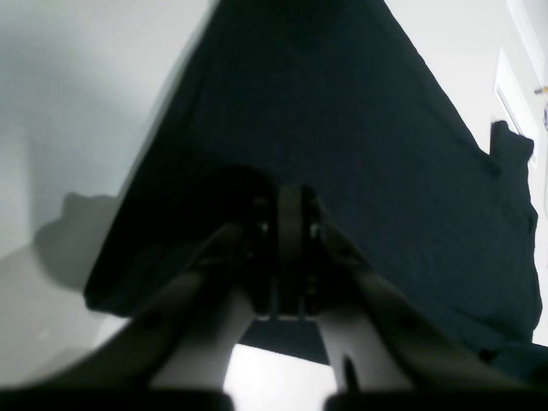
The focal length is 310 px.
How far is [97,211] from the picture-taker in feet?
0.49

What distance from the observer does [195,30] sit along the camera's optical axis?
0.603 ft

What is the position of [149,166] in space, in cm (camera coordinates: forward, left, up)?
(16.5, 6.6, 2.1)

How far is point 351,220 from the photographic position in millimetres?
249

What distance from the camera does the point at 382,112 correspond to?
28.0 centimetres

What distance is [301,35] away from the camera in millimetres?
233

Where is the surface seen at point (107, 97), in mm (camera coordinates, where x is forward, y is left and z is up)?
(156, 82, 54)

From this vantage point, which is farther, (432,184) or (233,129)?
(432,184)

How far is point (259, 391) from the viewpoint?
0.630 feet

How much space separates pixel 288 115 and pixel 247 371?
17.1 cm

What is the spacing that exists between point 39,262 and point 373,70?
28.0cm

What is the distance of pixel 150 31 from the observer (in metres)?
0.17

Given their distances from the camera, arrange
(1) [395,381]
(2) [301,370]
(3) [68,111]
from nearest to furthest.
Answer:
(1) [395,381] → (3) [68,111] → (2) [301,370]

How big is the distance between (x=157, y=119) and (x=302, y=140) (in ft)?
0.33

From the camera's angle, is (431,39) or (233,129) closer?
(233,129)

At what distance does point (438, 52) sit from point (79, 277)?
1.333 feet

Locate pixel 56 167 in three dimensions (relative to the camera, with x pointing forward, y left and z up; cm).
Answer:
(14.3, 9.9, 1.7)

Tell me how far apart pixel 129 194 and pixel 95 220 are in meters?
0.02

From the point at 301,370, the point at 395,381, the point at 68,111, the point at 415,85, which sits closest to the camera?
the point at 395,381

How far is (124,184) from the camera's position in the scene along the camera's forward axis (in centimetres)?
15.8

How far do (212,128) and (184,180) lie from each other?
0.04m

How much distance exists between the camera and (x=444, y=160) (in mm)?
338
